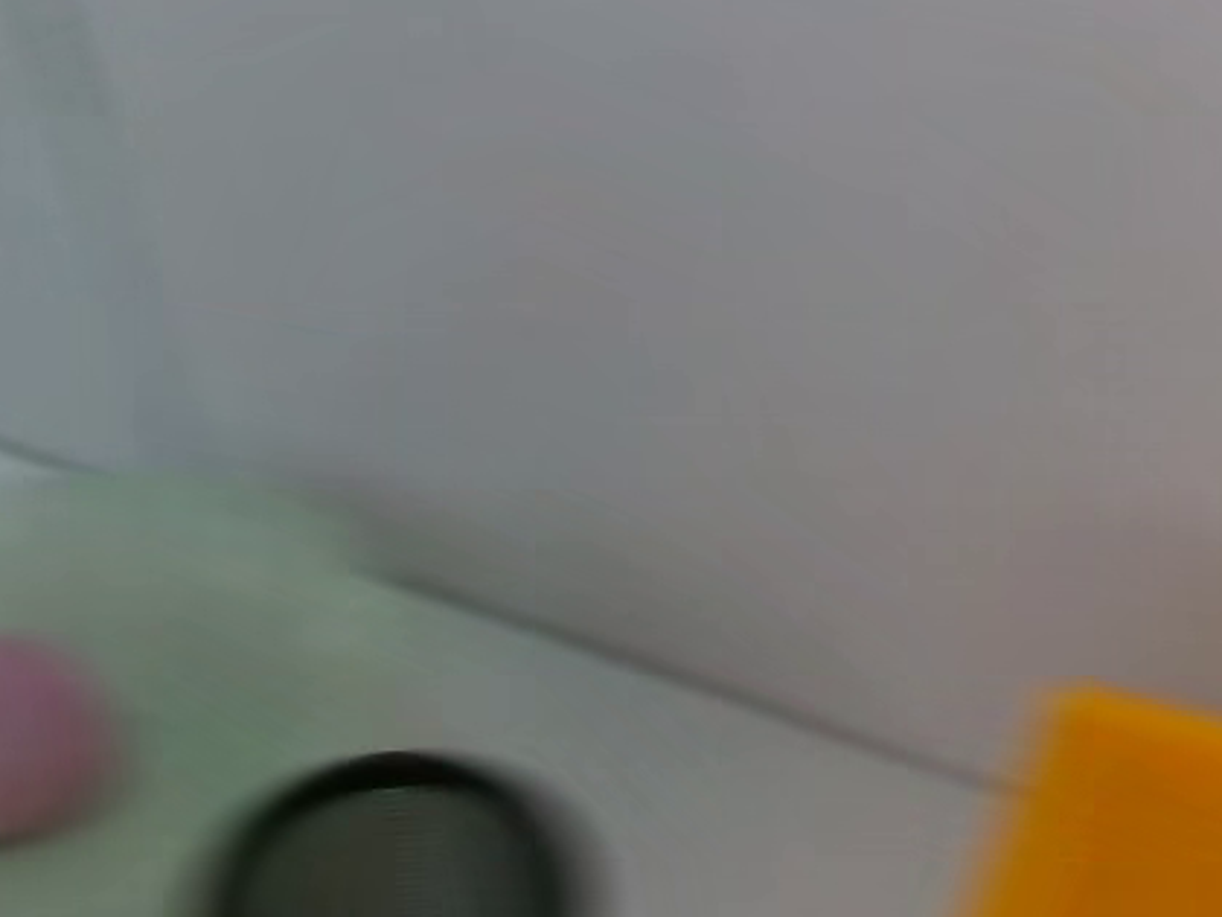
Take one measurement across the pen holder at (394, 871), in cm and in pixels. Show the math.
Real size ≈ 7.3 cm
Edge pixels: (225, 852), (560, 852)
Size in the image = 560 - 225 = 335 px
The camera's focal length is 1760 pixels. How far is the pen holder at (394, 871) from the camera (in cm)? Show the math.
Distance = focal length × real size / size in the image = 1760 × 7.3 / 335 = 38.4 cm
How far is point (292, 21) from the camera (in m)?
0.53
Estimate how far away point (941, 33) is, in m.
0.40
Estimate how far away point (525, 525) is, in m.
0.57
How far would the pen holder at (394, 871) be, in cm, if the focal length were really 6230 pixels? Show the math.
Distance = focal length × real size / size in the image = 6230 × 7.3 / 335 = 135.8 cm
